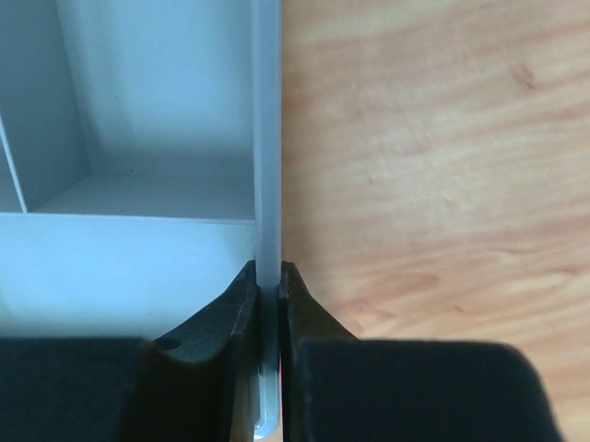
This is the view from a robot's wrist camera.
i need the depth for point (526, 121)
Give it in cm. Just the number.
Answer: 13.2
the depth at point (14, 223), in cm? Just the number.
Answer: 14.9
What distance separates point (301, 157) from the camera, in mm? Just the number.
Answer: 139
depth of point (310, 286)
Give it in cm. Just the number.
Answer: 16.1
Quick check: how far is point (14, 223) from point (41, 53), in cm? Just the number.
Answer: 6.9
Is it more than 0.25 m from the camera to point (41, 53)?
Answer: No
